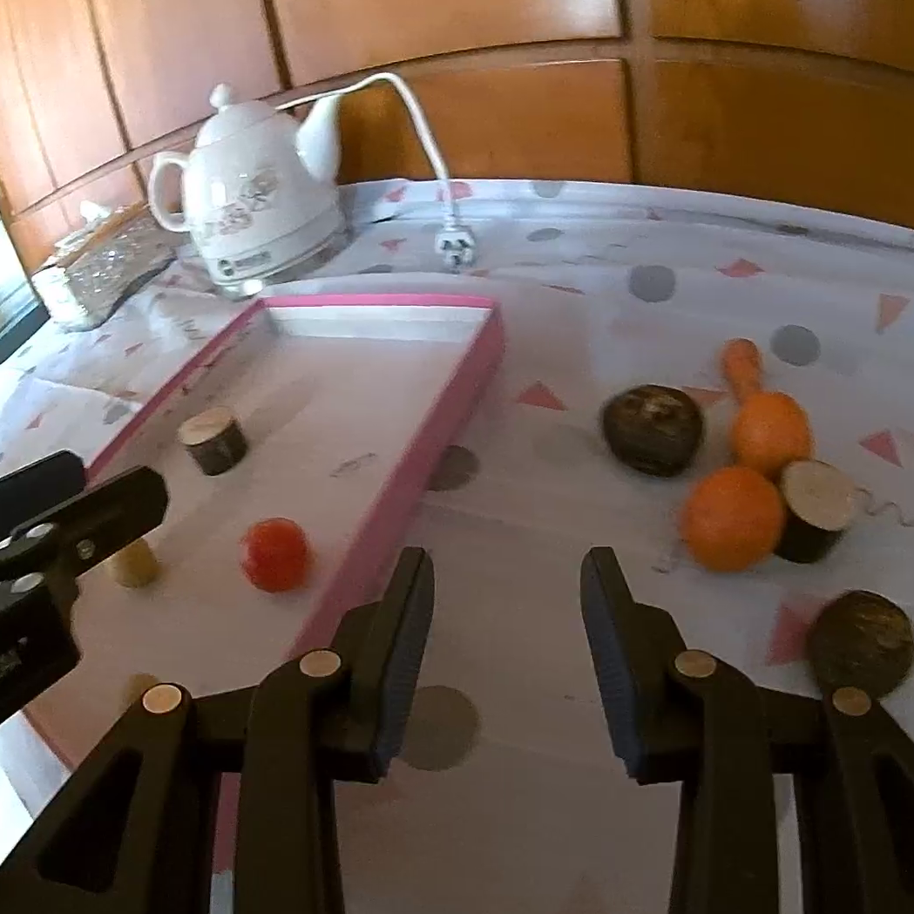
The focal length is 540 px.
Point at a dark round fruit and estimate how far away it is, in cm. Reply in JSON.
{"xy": [650, 425], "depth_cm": 22.4}
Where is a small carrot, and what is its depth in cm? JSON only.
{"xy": [742, 370], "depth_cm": 26.1}
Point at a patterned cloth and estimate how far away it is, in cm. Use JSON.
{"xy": [888, 342], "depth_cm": 27.4}
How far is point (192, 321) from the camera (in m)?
0.402
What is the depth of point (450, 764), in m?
0.145
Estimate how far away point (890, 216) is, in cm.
36.1
